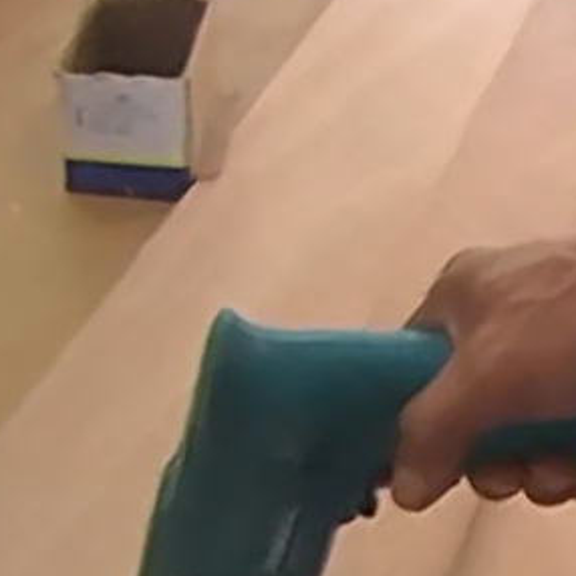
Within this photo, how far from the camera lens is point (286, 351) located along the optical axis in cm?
51.9

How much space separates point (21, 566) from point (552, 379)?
372mm

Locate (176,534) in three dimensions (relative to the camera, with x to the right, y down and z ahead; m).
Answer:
(-0.044, 0.096, 0.552)

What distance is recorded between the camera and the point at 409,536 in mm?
725

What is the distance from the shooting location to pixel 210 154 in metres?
1.048

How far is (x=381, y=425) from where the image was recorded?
1.770 feet

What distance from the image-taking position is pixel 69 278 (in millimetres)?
955

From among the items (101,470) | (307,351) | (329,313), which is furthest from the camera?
(329,313)

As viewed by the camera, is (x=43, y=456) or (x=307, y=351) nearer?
(x=307, y=351)

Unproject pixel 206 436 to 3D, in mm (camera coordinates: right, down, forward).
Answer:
(-30, 55, 521)

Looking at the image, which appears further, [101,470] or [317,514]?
[101,470]

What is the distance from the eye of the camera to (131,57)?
963mm

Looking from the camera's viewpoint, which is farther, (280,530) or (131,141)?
(131,141)

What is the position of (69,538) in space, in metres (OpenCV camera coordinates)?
(-0.118, 0.135, 0.760)

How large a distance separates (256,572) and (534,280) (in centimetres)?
16.1

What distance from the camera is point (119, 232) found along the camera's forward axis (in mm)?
985

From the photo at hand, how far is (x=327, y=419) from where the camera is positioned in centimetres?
53.0

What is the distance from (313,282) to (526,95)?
0.277m

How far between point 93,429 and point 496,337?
0.382m

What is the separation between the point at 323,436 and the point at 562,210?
0.525 m

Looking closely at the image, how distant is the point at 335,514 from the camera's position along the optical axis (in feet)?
1.807

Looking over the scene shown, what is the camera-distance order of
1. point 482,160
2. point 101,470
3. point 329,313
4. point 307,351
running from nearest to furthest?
point 307,351, point 101,470, point 329,313, point 482,160

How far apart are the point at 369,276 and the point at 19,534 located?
0.295 meters
